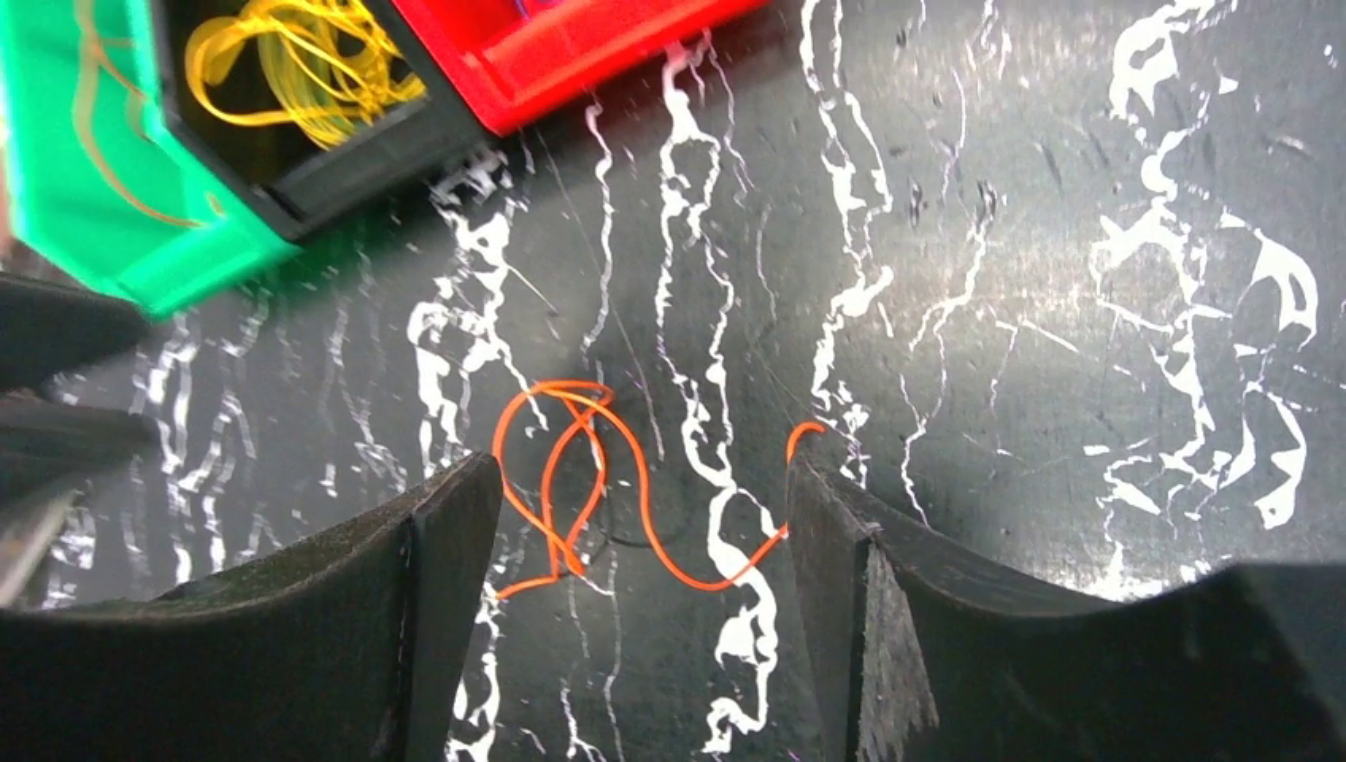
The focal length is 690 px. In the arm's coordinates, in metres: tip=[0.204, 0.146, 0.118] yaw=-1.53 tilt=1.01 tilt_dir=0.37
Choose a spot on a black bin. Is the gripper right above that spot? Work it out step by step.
Black bin: pixel (300, 183)
Where the gripper would land: (787, 450)
Offset right in the image ≈ -0.198 m
Offset up in the image ≈ 0.114 m
Image right, in the arm's axes = (cos(yaw), sin(yaw)) = (cos(-1.53), sin(-1.53)) = (0.041, -0.999)
Image up, in the arm's axes = (-sin(yaw), cos(yaw)) = (0.999, 0.041)
Move = offset right × image right + offset up × image up = -0.198 × (0.041, -0.999) + 0.114 × (0.999, 0.041) = (0.106, 0.202) m
Target = tip + move = (0.204, 0.146) + (0.106, 0.202) = (0.310, 0.348) m
Distance to move = √(0.106² + 0.202²) = 0.228 m
Lined up (within 0.02 m)? 0.228 ≥ 0.02, so no
